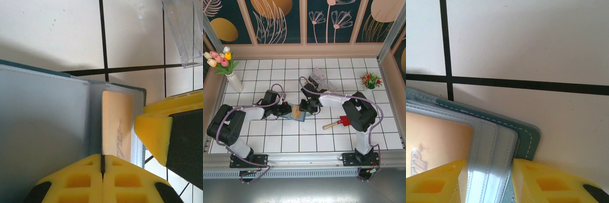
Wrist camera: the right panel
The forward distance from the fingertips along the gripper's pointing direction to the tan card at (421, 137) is 0.8 cm.
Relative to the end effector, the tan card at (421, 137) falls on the left.
